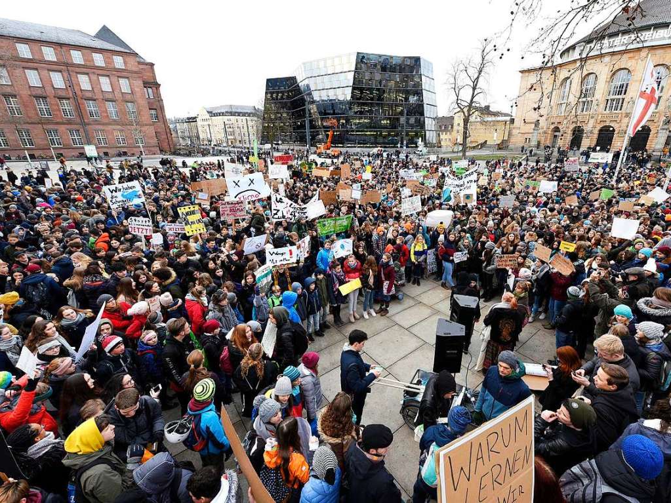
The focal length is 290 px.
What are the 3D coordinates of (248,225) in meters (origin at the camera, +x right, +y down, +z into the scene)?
(-3.15, -0.93, 10.62)

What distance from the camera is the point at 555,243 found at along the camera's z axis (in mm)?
8109

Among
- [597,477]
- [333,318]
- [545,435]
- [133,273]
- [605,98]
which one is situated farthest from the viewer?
[605,98]

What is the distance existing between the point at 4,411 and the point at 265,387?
2.67 m

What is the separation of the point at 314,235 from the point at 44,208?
40.1ft

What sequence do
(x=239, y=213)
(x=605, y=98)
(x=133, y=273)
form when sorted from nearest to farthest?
1. (x=133, y=273)
2. (x=239, y=213)
3. (x=605, y=98)

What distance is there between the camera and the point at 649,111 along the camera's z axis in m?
11.7

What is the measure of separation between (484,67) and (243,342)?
1569 inches

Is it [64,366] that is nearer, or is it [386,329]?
[64,366]

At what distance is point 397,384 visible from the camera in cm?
449

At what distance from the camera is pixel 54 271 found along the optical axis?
6407mm

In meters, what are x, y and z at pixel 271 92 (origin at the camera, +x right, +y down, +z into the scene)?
(-16.87, -41.84, 76.72)

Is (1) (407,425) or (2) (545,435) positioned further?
(1) (407,425)

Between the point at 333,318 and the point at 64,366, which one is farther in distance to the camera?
the point at 333,318

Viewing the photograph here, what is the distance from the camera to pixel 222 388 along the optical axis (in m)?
4.09

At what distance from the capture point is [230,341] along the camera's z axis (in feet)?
14.2

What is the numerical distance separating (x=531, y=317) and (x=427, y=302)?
2.47 m

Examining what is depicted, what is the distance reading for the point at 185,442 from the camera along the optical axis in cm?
327

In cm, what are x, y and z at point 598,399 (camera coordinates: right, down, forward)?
(263, 148, 293)

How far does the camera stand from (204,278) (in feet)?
19.1

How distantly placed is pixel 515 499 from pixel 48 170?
4399 cm

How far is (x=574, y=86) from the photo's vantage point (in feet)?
156

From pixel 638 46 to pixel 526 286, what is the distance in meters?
52.0
